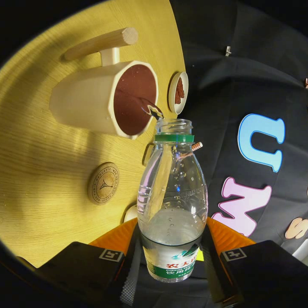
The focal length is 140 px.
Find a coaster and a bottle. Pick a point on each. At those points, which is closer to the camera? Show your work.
Coaster: pixel (103, 183), depth ≈ 24.9 cm
Bottle: pixel (171, 200), depth ≈ 9.6 cm
Depths: 9.6 < 24.9
Closer: bottle
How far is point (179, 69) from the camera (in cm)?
58.3
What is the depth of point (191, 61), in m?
0.73
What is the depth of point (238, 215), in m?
0.60
